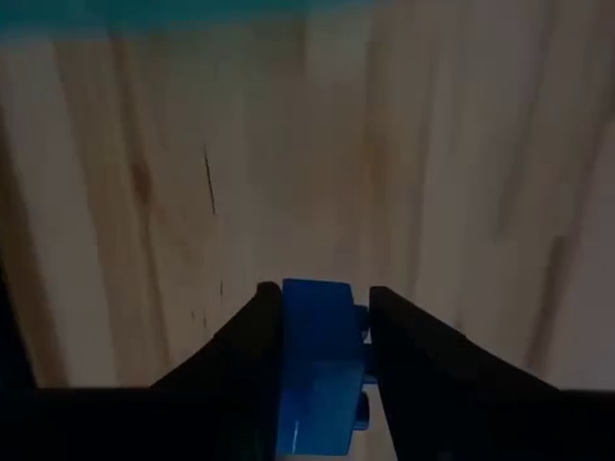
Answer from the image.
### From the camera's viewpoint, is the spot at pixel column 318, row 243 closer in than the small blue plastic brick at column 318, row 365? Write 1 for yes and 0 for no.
0

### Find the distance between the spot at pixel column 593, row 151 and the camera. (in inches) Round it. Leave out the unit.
7

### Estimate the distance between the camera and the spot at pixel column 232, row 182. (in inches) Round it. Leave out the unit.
7

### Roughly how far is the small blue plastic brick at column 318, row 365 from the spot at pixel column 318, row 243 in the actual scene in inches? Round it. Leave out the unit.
4

